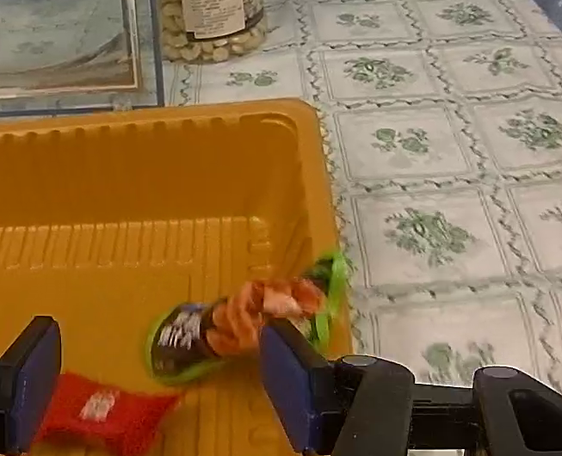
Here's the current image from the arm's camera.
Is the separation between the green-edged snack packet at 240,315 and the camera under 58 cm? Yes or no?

yes

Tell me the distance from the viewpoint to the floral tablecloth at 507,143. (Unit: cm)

approximately 42 cm

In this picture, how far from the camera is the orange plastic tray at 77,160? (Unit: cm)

approximately 35 cm

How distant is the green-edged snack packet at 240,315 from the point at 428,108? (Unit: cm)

approximately 26 cm

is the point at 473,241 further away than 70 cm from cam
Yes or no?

no

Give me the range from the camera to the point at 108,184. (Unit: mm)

approximately 359 mm

